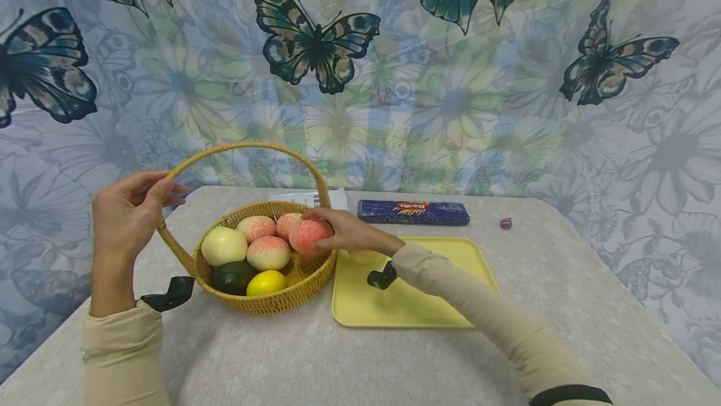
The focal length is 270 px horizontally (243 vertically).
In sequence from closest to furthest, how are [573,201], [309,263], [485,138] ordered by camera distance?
[309,263] → [485,138] → [573,201]

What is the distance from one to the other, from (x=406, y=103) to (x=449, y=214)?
0.980 feet

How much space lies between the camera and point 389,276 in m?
0.412

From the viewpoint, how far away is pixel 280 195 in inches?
28.48

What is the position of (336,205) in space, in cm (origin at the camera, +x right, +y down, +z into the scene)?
(-8.4, 1.2, 69.7)

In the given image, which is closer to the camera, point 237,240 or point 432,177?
point 237,240

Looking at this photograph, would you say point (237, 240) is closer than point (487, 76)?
Yes

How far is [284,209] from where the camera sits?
590mm

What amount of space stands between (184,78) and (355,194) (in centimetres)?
48.4

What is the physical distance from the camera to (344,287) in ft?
1.645

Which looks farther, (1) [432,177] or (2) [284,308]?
(1) [432,177]

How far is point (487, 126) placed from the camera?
640 mm

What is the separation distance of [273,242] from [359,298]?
0.191 m

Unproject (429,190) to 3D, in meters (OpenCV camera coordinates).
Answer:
(0.172, -0.033, 0.767)

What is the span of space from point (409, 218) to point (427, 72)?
354 mm

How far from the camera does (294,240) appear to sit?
1.519 ft

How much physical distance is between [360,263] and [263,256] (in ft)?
0.604

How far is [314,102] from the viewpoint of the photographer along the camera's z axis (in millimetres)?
603

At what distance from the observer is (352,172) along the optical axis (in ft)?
2.436

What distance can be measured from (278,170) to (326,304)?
43.4 cm

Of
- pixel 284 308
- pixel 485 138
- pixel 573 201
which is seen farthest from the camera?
pixel 573 201

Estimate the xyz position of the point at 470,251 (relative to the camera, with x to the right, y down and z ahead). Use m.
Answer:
(0.215, 0.119, 0.573)

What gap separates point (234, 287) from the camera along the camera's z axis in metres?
0.423
